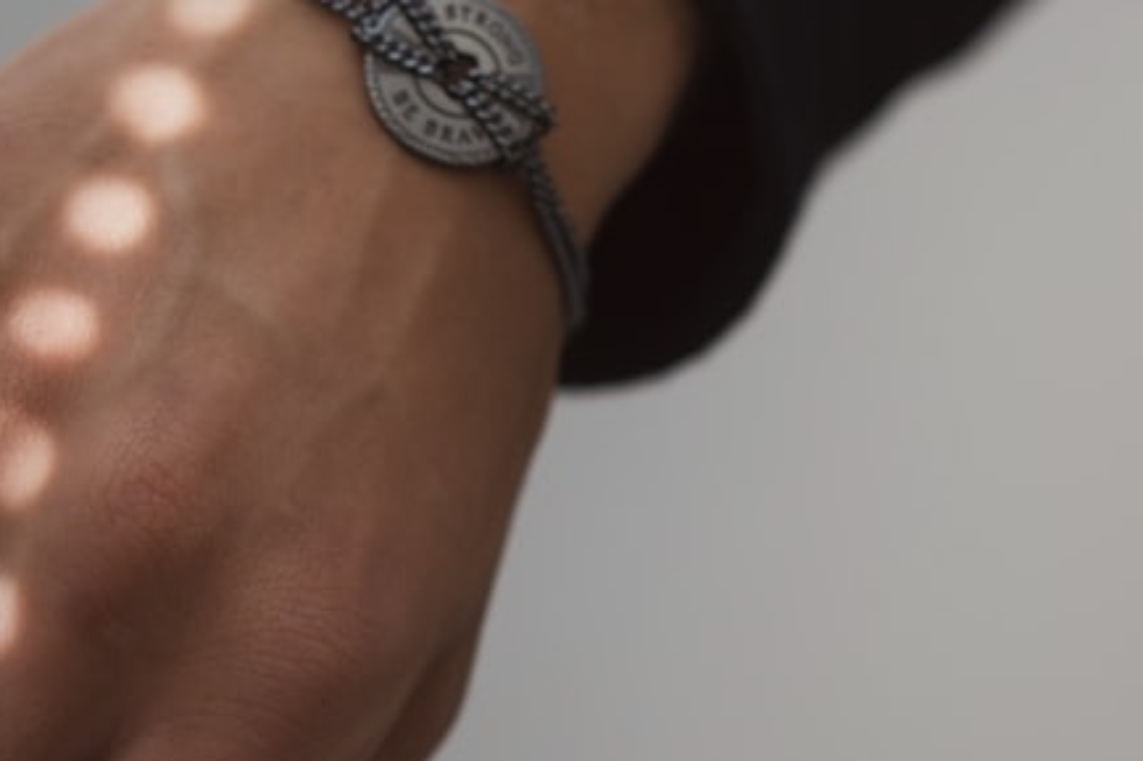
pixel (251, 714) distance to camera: 336 millimetres
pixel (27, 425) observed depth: 337 millimetres
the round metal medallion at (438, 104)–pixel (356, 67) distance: 11 millimetres
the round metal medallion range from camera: 367 millimetres
